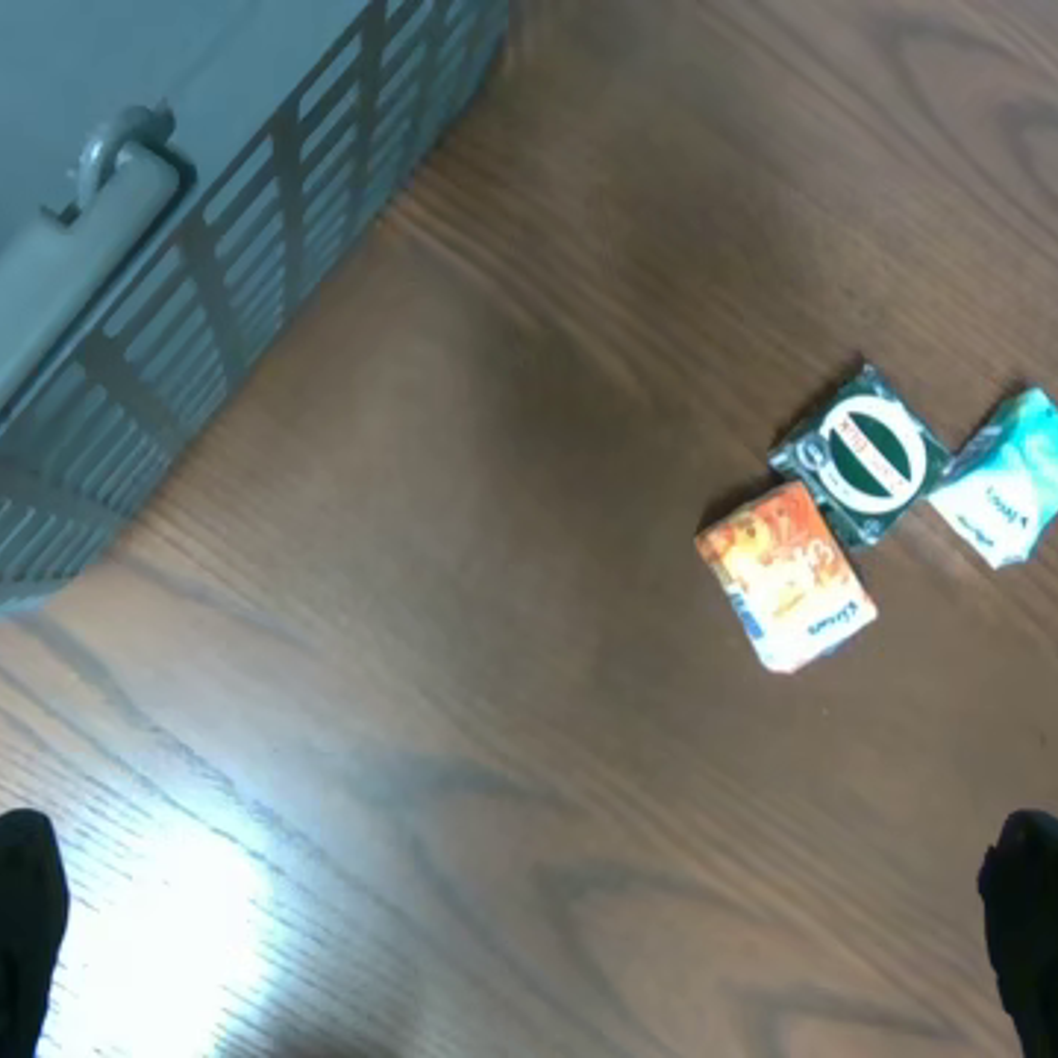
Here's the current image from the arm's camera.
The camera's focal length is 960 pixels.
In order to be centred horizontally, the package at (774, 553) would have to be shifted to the left.
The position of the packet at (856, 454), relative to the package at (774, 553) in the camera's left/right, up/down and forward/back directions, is 0.04 m right, 0.05 m up and 0.02 m forward.
